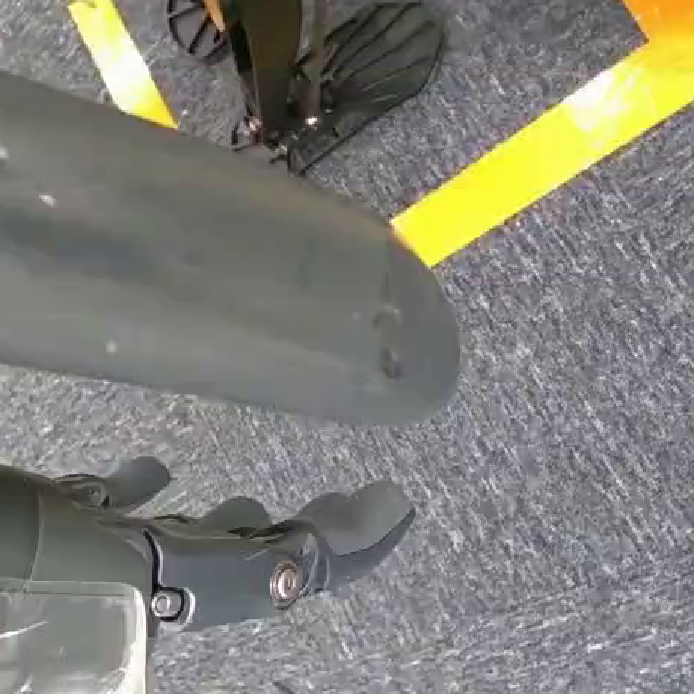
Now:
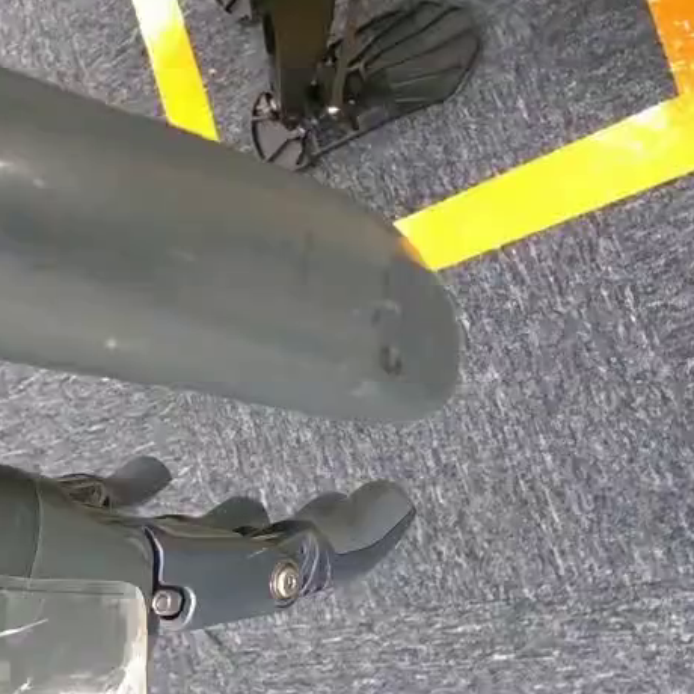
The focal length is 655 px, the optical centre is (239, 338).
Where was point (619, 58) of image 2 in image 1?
[581, 19]
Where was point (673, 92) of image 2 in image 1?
[642, 39]
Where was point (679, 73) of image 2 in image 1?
[644, 20]
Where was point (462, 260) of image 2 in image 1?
[467, 243]
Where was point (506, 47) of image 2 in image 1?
[469, 32]
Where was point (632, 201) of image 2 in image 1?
[626, 150]
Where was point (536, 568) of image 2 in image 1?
[612, 541]
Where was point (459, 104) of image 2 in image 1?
[434, 94]
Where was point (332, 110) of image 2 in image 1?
[311, 121]
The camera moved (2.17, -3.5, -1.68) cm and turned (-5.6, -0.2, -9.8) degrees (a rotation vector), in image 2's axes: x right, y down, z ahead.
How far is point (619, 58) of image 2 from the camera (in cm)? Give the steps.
Match in image 1: (581, 19)
Lens distortion: small
Corrected for the turn = (581, 19) rotated by (5.6, 0.2, 9.8) degrees = (659, 3)
Disparity in y = 3 - 58 = -55 px
Pixels from centre = 3 - 338 = -335 px
Depth = (focal length × move down - pixels from centre × move ahead) / disparity = (655 × (-3.5) - (-335) × (-1.68)) / (-55) = (-2292.5 - 562.8) / (-55) = -2855.3 / (-55) = 51.9 cm
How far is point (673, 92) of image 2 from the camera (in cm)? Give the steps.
Match in image 1: (642, 39)
Lens distortion: small
Corrected for the turn = (642, 39) rotated by (5.6, 0.2, 9.8) degrees = (717, 36)
Disparity in y = 36 - 92 = -56 px
Pixels from centre = 36 - 338 = -302 px
Depth = (focal length × move down - pixels from centre × move ahead) / disparity = (655 × (-3.5) - (-302) × (-1.68)) / (-56) = (-2292.5 - 507.36) / (-56) = -2799.86 / (-56) = 50.0 cm
